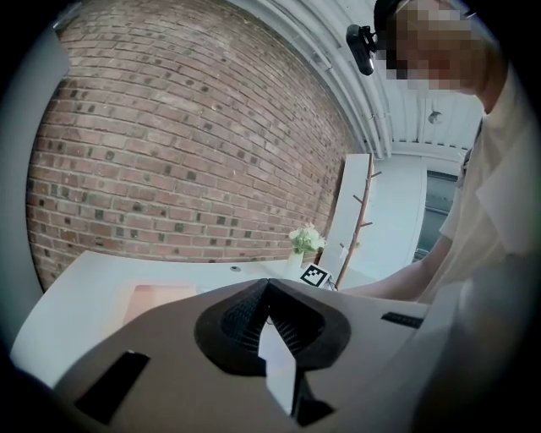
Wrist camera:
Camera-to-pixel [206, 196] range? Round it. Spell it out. fifty-six centimetres
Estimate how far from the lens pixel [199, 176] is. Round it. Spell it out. fifty-two centimetres
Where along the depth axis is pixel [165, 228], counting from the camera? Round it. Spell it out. forty-seven centimetres
